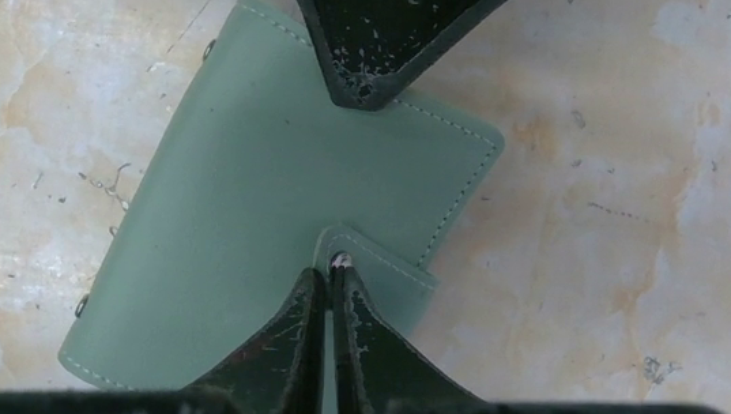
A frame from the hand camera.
how far away is the spot at x=97, y=172 from the camera in this shot
Answer in meters.

0.155

distance from camera to the spot at x=264, y=161 in meters?

0.144

Give me the depth of the spot at x=95, y=194. Answer in meters.

0.156

Check which of the spot at x=528, y=64 and the spot at x=324, y=256 is farther from the camera.

spot at x=528, y=64

camera to the spot at x=380, y=303 distance pls
Answer in meters.

0.155

What's the camera depth reading for the spot at x=449, y=268 in meters?

0.177

